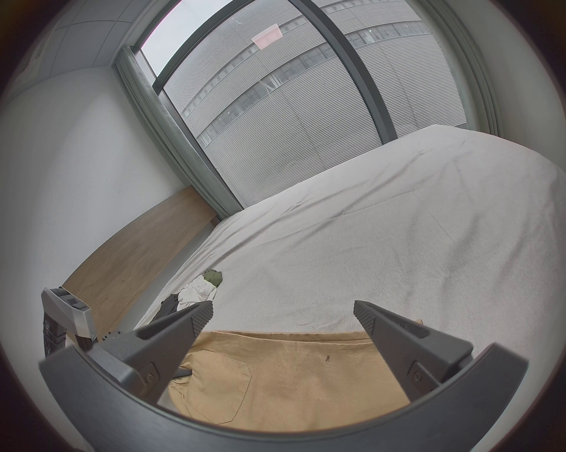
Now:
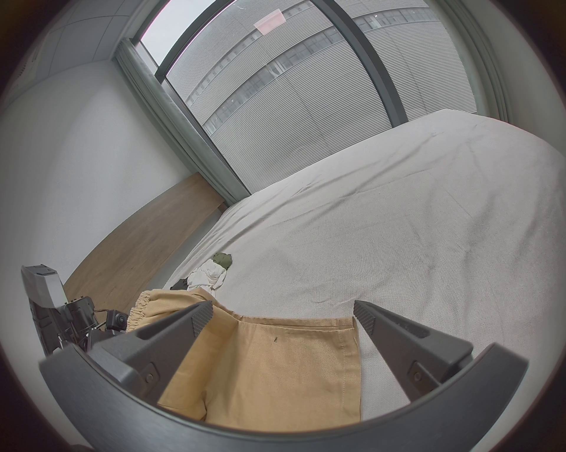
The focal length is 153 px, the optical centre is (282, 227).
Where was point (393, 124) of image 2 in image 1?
[382, 141]
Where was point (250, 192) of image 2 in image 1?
[243, 207]
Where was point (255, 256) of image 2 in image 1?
[244, 275]
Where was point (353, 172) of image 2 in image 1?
[341, 191]
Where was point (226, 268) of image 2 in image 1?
[216, 286]
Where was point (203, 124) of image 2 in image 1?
[199, 135]
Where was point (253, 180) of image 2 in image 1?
[246, 194]
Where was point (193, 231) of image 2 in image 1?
[185, 245]
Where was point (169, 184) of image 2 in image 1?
[162, 197]
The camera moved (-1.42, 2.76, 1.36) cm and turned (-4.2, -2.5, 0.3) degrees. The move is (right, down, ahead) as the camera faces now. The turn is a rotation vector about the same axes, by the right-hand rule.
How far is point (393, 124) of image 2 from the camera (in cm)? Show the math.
In image 1: (382, 141)
Lens distortion: too large to triangulate
Estimated depth ≈ 78.8 cm
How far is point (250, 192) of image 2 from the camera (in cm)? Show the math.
In image 1: (243, 207)
Lens distortion: small
With the camera's turn undone = (243, 207) rotated by (4.2, 2.5, -0.3) degrees = (249, 196)
Shift in y = 196 - 192 = 4 px, too small to triangulate
Estimated depth ≈ 141.9 cm
